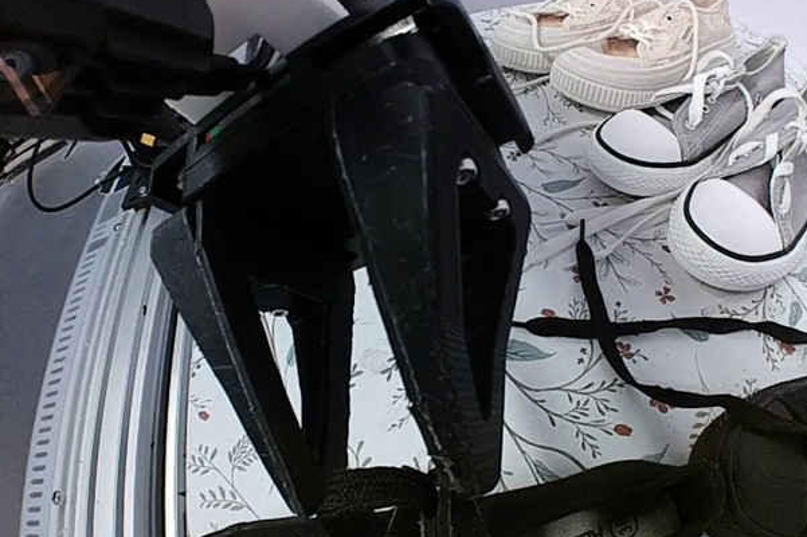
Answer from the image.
<question>To move the dark shoe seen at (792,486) toward the middle of the image, do I slide it right or left?</question>
<answer>Left</answer>
<question>If the robot kept only the right half of the image, would the dark shoe still be visible?</question>
<answer>Yes</answer>
